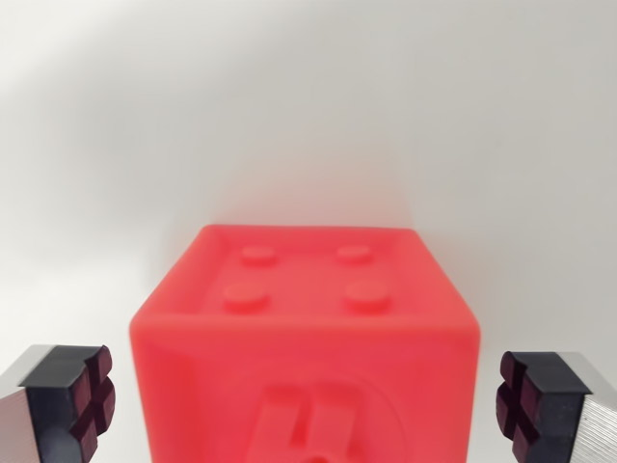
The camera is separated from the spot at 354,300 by 0.084 m.
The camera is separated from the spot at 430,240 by 0.125 m.
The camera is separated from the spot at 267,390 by 0.082 m.
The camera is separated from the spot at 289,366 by 0.080 m.
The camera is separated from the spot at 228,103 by 0.115 m.
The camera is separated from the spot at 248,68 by 0.113 m.
